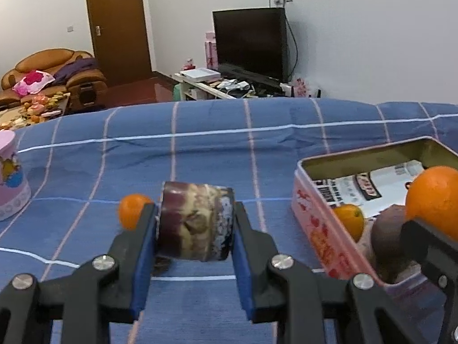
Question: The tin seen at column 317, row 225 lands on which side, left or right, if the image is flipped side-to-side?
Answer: left

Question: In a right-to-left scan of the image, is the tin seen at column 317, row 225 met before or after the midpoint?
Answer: before

